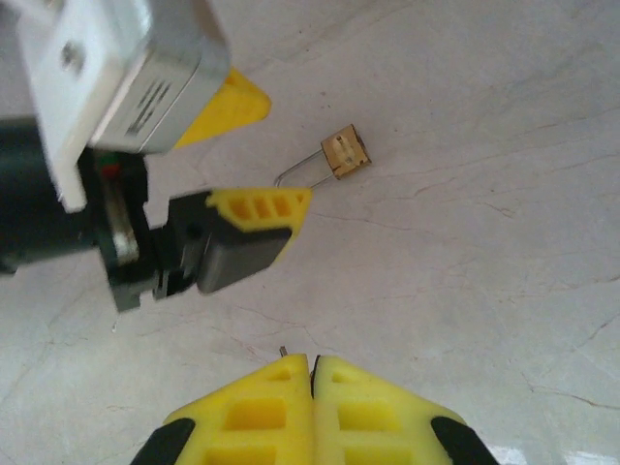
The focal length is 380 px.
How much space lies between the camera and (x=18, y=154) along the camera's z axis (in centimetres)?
12.8

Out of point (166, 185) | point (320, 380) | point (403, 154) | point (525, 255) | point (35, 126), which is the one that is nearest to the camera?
point (320, 380)

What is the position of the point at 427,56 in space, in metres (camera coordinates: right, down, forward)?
(0.081, -0.118, 0.251)

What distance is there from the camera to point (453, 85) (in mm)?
243

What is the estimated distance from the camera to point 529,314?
0.216 meters

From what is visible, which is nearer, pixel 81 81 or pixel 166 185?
pixel 81 81

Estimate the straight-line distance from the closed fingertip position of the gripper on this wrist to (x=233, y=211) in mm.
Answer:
82

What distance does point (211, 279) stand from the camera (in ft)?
0.543

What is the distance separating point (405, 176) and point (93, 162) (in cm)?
18.4

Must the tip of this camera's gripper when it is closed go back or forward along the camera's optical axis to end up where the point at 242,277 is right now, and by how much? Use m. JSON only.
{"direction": "forward", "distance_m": 0.087}

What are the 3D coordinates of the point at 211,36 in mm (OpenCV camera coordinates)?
(-24, -51, 98)

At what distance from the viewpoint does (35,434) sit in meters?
0.380

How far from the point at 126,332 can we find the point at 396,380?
24.0 centimetres

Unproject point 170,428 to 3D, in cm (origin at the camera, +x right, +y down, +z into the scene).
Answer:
(-2.2, 3.2, 6.1)

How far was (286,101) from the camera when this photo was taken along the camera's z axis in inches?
11.48

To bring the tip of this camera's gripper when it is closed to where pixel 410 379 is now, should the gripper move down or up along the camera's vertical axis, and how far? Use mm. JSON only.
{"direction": "down", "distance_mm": 57}

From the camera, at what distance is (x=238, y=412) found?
0.071 meters

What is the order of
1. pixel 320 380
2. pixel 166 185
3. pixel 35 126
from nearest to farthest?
pixel 320 380, pixel 35 126, pixel 166 185

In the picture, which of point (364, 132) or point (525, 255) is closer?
point (525, 255)

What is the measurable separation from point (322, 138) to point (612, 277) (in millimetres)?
194

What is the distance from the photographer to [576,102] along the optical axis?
0.705 feet

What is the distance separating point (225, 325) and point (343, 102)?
0.628ft

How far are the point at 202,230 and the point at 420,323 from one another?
0.160m

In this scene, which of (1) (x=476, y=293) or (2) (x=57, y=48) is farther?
(1) (x=476, y=293)

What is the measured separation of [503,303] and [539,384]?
0.047 m

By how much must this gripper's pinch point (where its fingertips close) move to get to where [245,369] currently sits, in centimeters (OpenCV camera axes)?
(-4.7, 6.8, 19.5)

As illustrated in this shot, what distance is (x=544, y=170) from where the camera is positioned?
219 mm
